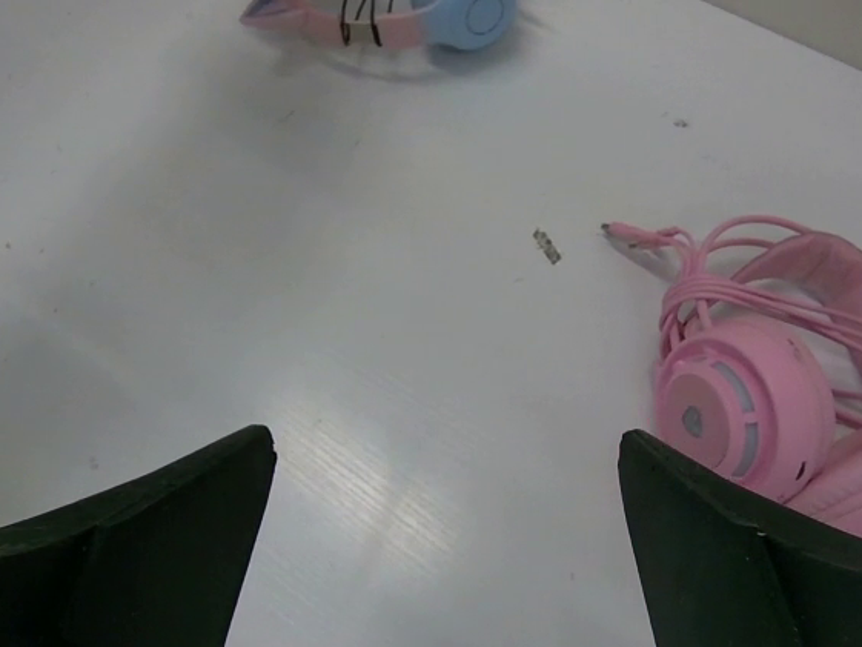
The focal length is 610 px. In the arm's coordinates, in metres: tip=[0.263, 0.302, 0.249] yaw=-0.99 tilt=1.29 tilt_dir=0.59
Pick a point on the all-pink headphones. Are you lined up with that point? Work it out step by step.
All-pink headphones: pixel (749, 406)
Where the gripper would land, going straight down: (466, 555)
Gap right in the image: about 0.141 m
Gap up in the image: about 0.060 m
Image right, in the arm's axes = (cos(yaw), sin(yaw)) = (cos(-0.99), sin(-0.99)) = (0.549, -0.836)
Image up, in the arm's axes = (-sin(yaw), cos(yaw)) = (0.836, 0.549)
Move = gap right * image right + gap up * image up = 0.141 * (0.549, -0.836) + 0.060 * (0.836, 0.549) = (0.128, -0.085) m
Target = tip + move = (0.263, 0.302) + (0.128, -0.085) = (0.391, 0.217) m
Length of the move = sqrt(0.128^2 + (-0.085)^2) = 0.154 m
Lined up (within 0.02 m)? 0.154 >= 0.02, so no
